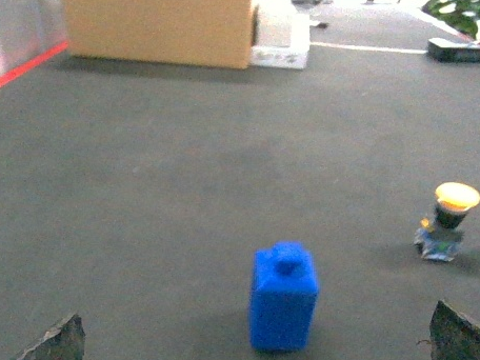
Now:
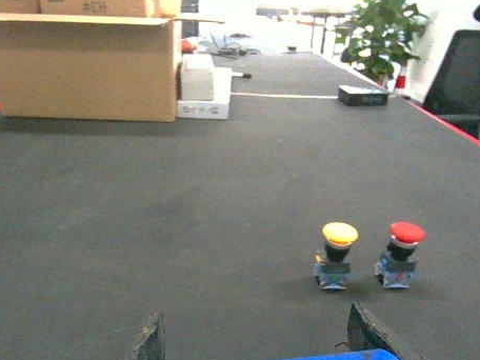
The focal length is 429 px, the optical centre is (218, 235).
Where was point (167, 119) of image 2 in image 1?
[240, 66]
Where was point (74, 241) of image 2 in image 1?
[148, 185]
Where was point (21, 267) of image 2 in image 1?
[95, 208]
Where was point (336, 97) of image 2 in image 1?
[424, 51]
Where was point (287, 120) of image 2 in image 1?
[371, 74]
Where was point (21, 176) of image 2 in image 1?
[91, 116]
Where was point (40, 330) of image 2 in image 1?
[117, 274]
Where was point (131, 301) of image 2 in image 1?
[211, 252]
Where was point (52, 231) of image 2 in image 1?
[125, 173]
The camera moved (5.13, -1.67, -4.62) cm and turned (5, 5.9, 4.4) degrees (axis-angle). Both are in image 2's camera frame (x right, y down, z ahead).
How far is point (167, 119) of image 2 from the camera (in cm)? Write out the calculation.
In image 1: (240, 66)
Lens distortion: small
Without the rotation = (240, 66) rotated by (-5, -5.9, -4.4) degrees = (185, 108)
Disparity in x = 185 − 167 = 18 px
Pixels from centre = 185 − 218 = -33 px
Depth = (focal length × move right − pixels from centre × move ahead) / disparity = (429 × 5.13 − (-33) × (-4.62)) / 18 = (2200.77 − 152.46) / 18 = 2048.31 / 18 = 113.8 cm
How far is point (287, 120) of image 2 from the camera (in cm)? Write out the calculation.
In image 1: (371, 74)
Lens distortion: small
Without the rotation = (371, 74) rotated by (-5, -5.9, -4.4) degrees = (309, 110)
Disparity in x = 309 − 287 = 22 px
Pixels from centre = 309 − 218 = 91 px
Depth = (focal length × move right − pixels from centre × move ahead) / disparity = (429 × 5.13 − 91 × (-4.62)) / 22 = (2200.77 − (-420.42)) / 22 = 2621.19 / 22 = 119.1 cm
